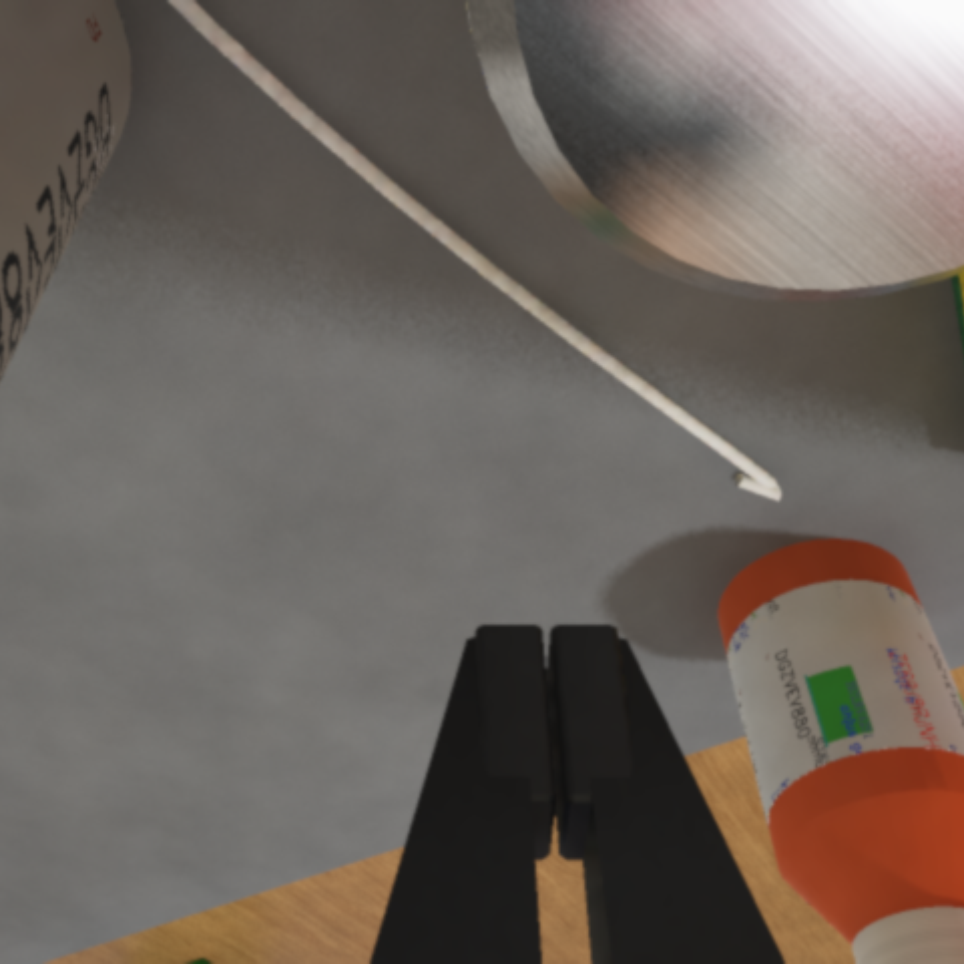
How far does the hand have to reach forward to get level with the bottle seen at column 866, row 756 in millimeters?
66
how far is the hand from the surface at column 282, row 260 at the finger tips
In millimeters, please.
139
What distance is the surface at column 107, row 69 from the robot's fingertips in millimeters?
130
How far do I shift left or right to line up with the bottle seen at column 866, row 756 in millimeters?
84 right
